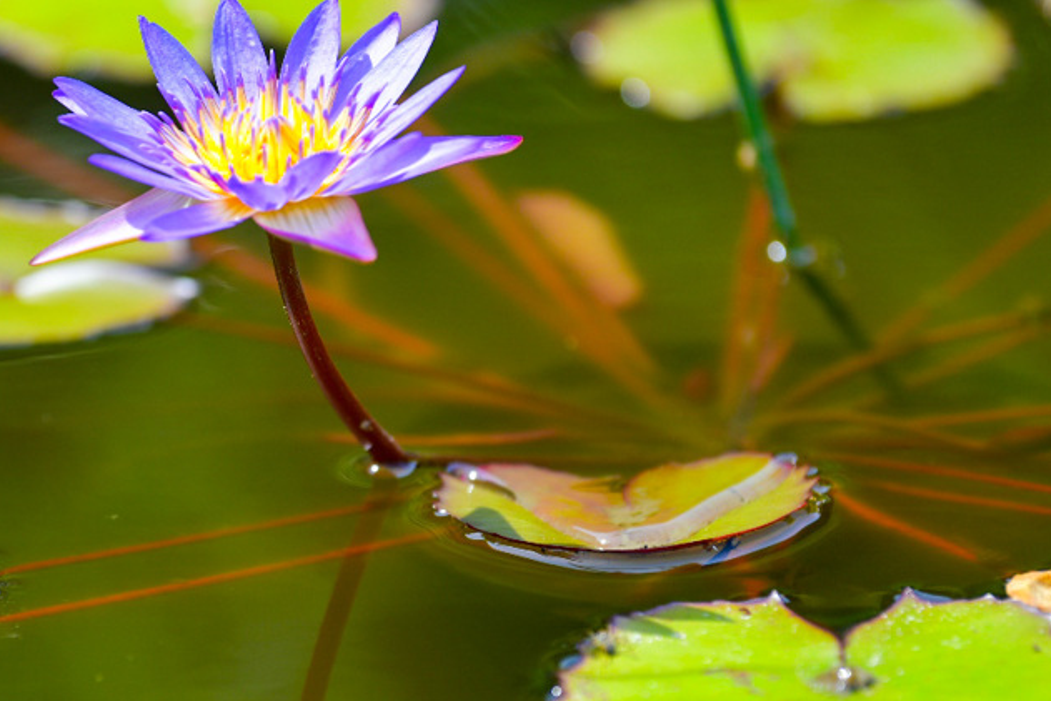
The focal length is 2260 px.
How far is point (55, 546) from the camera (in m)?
0.579
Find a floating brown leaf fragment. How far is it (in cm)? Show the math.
Position in the image: (633, 508)
Edges: (435, 512), (815, 508)
Span in the image = √((815 - 435)² + (512 - 508)²) = 380 px
True span ≈ 9.2 cm
Distance from the camera = focal length × true span / span in the image = 2260 × 9.2 / 380 = 54.7 cm
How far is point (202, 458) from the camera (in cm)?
61.2
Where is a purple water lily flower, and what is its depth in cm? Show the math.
Position in the image: (265, 135)
Edges: (94, 164), (520, 140)
Span in the image = √((520 - 94)² + (164 - 140)²) = 427 px
True span ≈ 10.0 cm
Distance from the camera = focal length × true span / span in the image = 2260 × 10.0 / 427 = 52.9 cm
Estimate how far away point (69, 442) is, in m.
0.621
